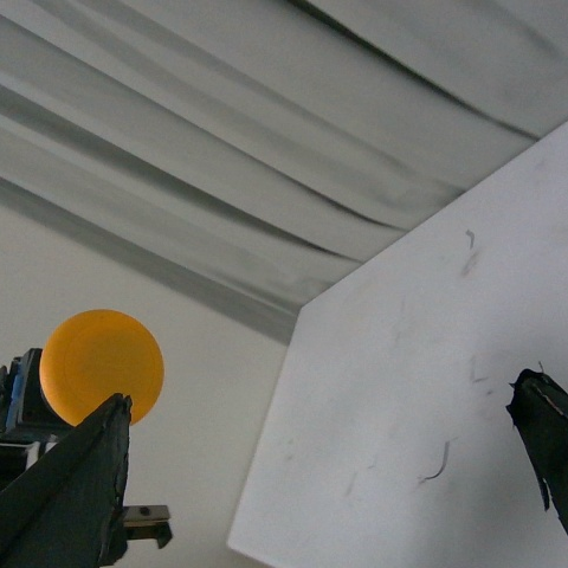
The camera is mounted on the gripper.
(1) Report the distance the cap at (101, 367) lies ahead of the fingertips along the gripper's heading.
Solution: 4 cm
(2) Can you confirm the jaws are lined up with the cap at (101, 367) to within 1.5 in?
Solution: No
